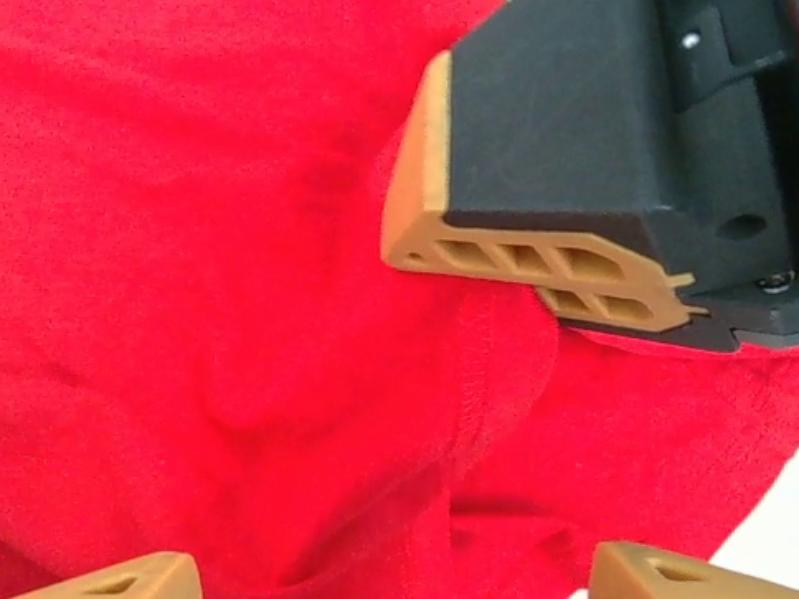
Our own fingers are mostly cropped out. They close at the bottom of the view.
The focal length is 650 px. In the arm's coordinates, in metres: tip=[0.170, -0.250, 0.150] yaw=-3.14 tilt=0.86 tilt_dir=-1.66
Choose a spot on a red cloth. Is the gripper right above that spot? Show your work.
Red cloth: pixel (144, 340)
Spot straight below the gripper: (346, 595)
Error right in the image ~ -0.078 m
Error up in the image ~ 0.087 m
Image right, in the arm's axes = (cos(yaw), sin(yaw)) = (cos(-3.14), sin(-3.14)) = (-1.000, -0.002)
Image up, in the arm's axes = (-sin(yaw), cos(yaw)) = (0.002, -1.000)
Move = error right * image right + error up * image up = -0.078 * (-1.000, -0.002) + 0.087 * (0.002, -1.000) = (0.078, -0.087) m
New position = tip + move = (0.170, -0.250) + (0.078, -0.087) = (0.248, -0.337) m
Distance to move = sqrt(0.078**2 + (-0.087)**2) = 0.117 m
Lined up (within 0.02 m)? 0.117 >= 0.02, so no
